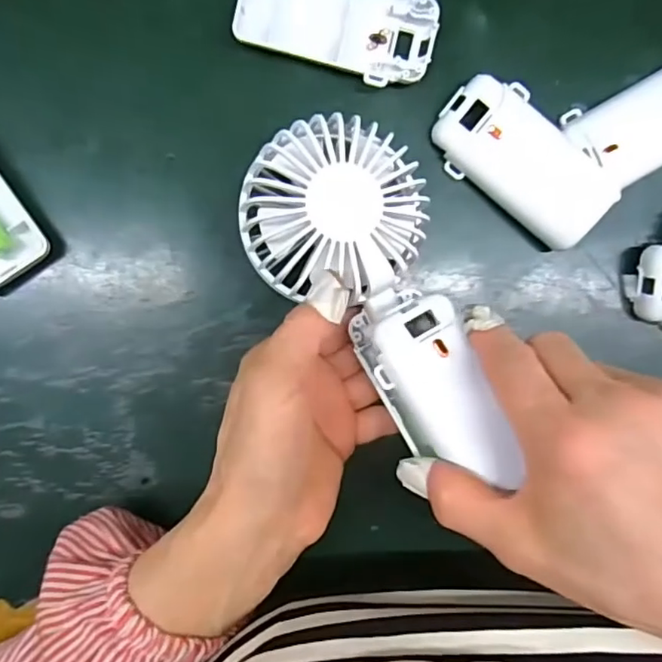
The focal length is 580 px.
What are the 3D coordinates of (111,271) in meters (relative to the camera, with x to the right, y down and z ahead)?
(-0.109, -0.030, 0.286)

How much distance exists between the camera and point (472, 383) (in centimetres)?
23.6

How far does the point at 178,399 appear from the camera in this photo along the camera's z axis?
29.8 cm

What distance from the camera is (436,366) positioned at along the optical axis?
24.0 centimetres

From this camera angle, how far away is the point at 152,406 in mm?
296

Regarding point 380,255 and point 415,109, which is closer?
point 380,255

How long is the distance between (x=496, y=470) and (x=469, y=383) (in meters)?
0.036

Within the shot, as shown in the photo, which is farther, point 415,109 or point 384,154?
point 415,109

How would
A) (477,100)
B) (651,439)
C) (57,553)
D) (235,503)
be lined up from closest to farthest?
(651,439) < (235,503) < (57,553) < (477,100)

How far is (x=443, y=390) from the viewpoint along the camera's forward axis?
0.238m

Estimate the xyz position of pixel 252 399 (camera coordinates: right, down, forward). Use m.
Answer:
(-0.030, 0.026, 0.220)

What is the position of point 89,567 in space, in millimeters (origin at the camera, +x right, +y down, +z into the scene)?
(-103, 101, 247)

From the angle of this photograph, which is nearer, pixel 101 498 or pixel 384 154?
pixel 384 154

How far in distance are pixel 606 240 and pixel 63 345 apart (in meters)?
0.288

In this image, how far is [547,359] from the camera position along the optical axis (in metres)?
0.219

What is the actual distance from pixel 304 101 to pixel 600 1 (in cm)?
16.2

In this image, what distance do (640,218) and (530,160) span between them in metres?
0.082

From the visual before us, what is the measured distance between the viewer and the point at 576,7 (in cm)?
29.8

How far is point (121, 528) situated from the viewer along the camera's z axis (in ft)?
0.871

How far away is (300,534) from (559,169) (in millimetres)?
213

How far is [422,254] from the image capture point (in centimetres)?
30.1

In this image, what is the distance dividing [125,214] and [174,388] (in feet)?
0.297

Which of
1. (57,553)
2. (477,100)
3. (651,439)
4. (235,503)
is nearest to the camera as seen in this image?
(651,439)
